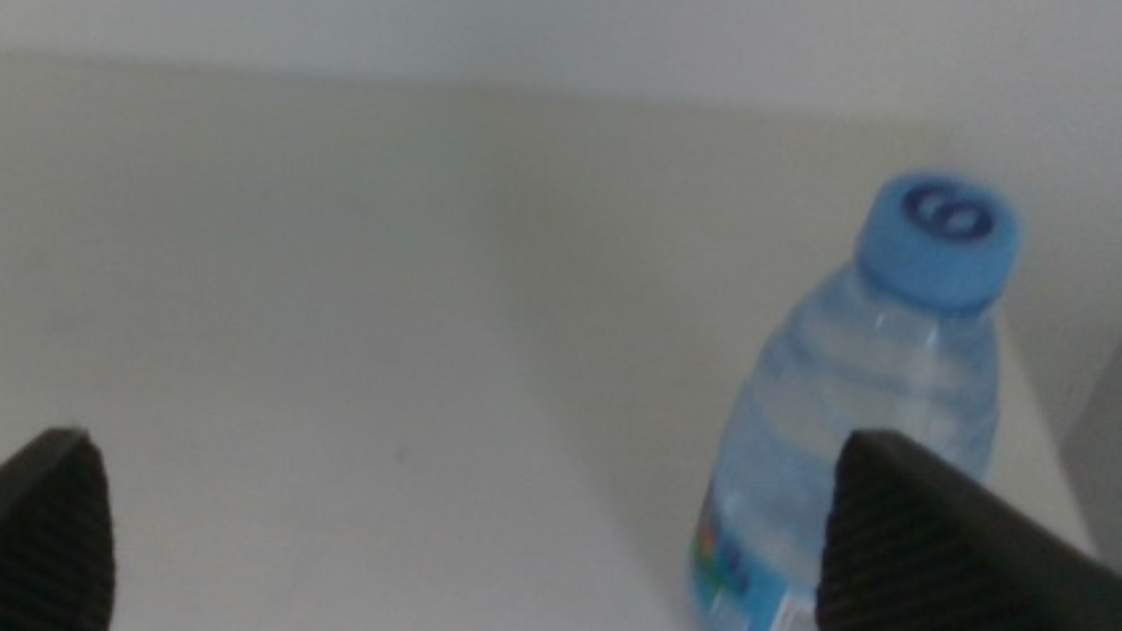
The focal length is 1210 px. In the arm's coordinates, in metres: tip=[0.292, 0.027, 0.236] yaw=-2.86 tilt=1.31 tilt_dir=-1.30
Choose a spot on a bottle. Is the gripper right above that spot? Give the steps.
Bottle: at (858, 367)
Going straight down, the gripper lands: below the image
Offset right in the image: about 0.103 m
Offset up in the image: about 0.132 m
Image right, in the arm's axes = (cos(yaw), sin(yaw)) = (cos(-2.86), sin(-2.86)) = (-0.961, -0.278)
Image up, in the arm's axes = (-sin(yaw), cos(yaw)) = (0.278, -0.961)
Move = offset right * image right + offset up * image up = 0.103 * (-0.961, -0.278) + 0.132 * (0.278, -0.961) = (-0.062, -0.155) m
Target = tip + move = (0.292, 0.027) + (-0.062, -0.155) = (0.230, -0.128) m
Distance to move = sqrt((-0.062)^2 + (-0.155)^2) = 0.167 m
Lined up (within 0.02 m)? 0.167 >= 0.02, so no
